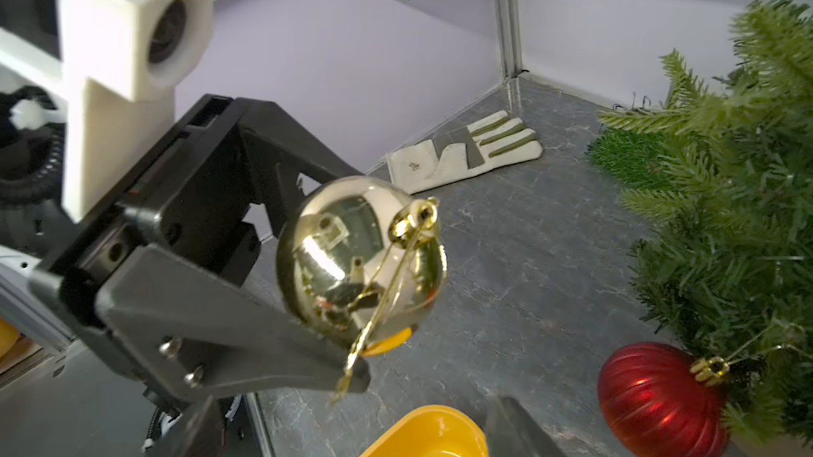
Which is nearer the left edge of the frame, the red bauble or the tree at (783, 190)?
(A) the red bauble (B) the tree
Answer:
(A) the red bauble
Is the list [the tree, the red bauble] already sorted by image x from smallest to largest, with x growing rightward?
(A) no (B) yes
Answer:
(A) no
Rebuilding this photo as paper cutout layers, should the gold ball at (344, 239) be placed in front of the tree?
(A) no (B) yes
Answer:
(B) yes
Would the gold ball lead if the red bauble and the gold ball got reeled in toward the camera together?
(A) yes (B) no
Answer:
(A) yes
